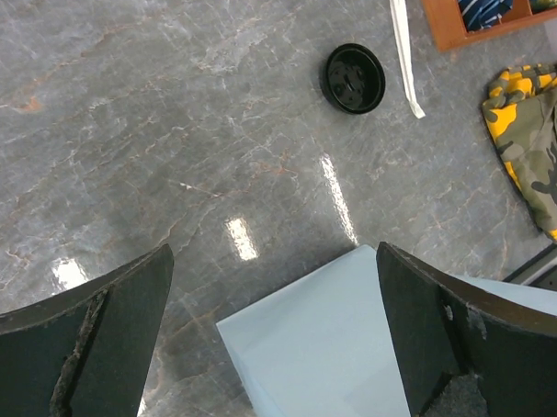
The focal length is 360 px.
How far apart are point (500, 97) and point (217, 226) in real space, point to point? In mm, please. 496
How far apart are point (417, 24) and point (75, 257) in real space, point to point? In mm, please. 552
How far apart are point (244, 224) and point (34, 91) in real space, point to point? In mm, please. 241
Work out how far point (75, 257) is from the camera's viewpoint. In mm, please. 341
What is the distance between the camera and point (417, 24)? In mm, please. 536
